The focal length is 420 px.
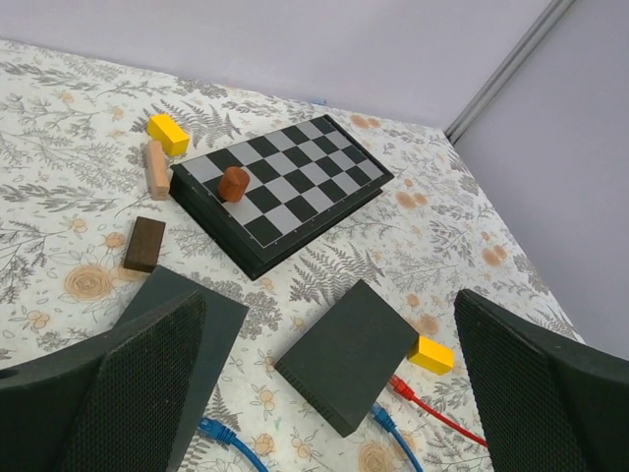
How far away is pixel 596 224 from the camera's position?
0.736 metres

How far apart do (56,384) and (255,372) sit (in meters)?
0.362

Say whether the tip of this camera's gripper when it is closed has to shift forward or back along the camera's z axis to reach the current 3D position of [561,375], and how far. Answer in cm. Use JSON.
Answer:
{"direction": "back", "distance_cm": 7.2}

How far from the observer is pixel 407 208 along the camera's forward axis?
2.314 feet

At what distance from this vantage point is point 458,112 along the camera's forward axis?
0.957m

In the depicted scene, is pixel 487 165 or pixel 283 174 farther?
pixel 487 165

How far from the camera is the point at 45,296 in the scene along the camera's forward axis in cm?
38.1

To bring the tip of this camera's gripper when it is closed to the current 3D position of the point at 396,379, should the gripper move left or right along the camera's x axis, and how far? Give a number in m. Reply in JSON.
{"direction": "right", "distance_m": 0.085}

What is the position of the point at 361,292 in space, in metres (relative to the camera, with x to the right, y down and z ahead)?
(0.057, 0.068, 0.507)

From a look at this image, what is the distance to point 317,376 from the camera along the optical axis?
0.415 m

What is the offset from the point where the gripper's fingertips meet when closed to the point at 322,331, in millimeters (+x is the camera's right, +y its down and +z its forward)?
(3, 82, 300)

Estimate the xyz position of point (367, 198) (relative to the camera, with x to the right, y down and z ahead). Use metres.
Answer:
(0.085, -0.060, 0.671)

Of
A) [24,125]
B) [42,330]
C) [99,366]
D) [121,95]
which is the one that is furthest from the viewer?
[121,95]

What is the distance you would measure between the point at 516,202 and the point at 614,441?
0.900m

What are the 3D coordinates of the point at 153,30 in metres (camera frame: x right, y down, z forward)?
(-0.225, -0.288, 0.605)

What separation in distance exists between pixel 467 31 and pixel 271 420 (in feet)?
2.453

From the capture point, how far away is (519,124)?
0.863m

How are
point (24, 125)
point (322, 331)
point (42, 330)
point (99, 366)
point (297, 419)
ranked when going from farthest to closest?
1. point (24, 125)
2. point (322, 331)
3. point (297, 419)
4. point (42, 330)
5. point (99, 366)

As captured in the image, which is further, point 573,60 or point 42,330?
point 573,60

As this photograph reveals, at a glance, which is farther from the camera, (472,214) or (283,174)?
(472,214)

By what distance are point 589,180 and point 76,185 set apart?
81.3 cm

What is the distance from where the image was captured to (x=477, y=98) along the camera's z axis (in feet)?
3.037

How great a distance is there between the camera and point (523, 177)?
85.6 centimetres

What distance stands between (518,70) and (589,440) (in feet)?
3.144

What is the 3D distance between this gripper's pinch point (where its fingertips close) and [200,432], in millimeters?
280

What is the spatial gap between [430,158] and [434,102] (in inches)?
5.55

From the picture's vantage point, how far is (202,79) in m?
0.688
